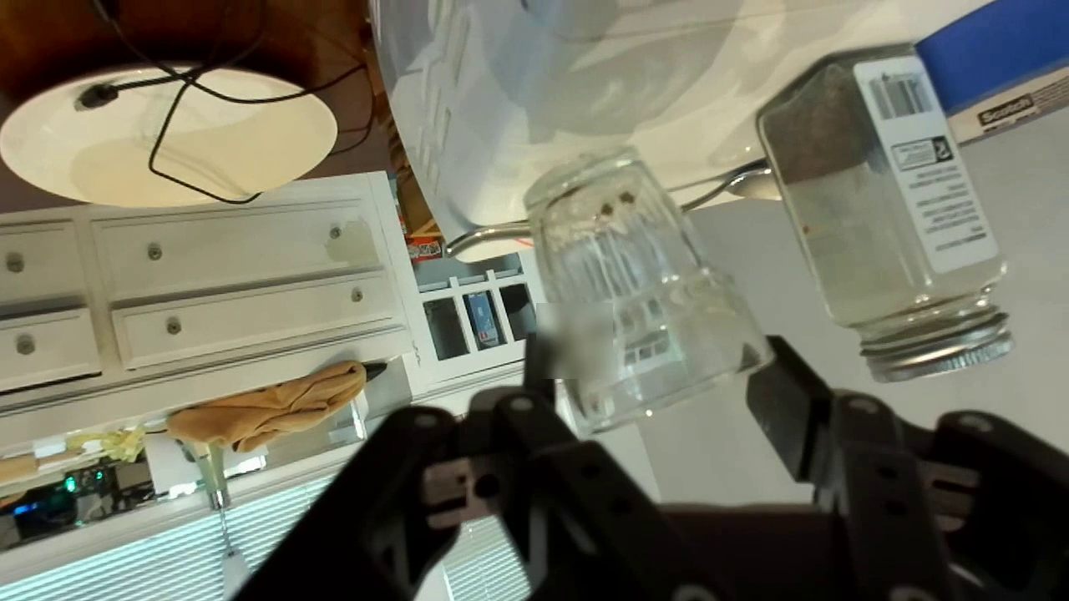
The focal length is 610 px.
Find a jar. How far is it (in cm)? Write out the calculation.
Location: (868, 184)
Endpoints: (824, 58), (950, 370)
Apparent size = √((950 - 824)² + (370 - 58)²) = 336 px
Real size ≈ 10.5 cm
Distance = focal length × real size / apparent size = 610 × 10.5 / 336 = 19.1 cm
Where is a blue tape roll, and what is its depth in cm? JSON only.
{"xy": [1002, 52], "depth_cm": 19.2}
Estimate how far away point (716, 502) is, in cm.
223.2
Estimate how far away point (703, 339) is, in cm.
14.2
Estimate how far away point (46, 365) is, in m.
1.238
